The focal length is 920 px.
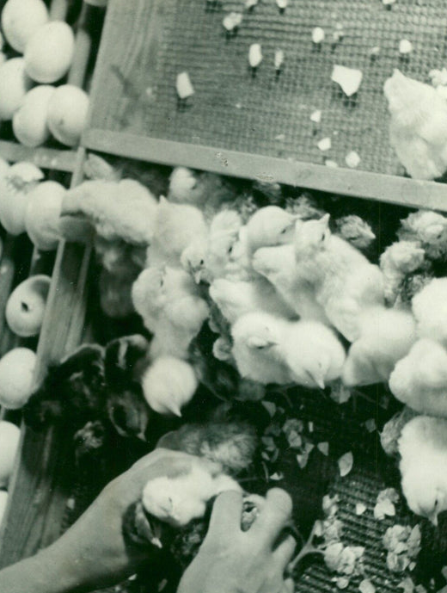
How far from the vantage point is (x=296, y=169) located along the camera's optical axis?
0.86 meters

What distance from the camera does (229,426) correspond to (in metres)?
0.90

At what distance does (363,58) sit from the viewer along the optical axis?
91 centimetres

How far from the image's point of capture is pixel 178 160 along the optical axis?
0.93m

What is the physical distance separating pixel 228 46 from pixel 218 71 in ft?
0.09

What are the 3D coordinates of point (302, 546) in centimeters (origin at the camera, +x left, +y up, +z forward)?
(-8, -24, 87)

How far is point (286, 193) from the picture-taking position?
2.89ft

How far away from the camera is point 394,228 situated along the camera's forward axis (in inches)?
33.5

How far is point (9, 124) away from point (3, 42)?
0.10m

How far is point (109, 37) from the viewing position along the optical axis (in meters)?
1.03

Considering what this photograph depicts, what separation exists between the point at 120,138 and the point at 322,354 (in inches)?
13.1

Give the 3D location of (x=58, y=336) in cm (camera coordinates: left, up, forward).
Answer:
(18, -4, 101)

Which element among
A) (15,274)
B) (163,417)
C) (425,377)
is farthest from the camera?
(15,274)

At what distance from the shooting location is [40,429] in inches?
39.3

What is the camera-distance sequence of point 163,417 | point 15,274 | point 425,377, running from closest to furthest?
point 425,377 < point 163,417 < point 15,274

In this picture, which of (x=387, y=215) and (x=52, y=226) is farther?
(x=52, y=226)

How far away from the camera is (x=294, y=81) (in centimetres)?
95

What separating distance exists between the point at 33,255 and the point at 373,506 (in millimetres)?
483

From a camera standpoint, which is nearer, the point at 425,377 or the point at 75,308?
the point at 425,377

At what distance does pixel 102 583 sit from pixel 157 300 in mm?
290

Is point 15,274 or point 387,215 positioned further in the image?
point 15,274

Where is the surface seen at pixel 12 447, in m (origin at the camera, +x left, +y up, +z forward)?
(0.24, -0.17, 1.02)

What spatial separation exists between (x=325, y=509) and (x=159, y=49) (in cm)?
53
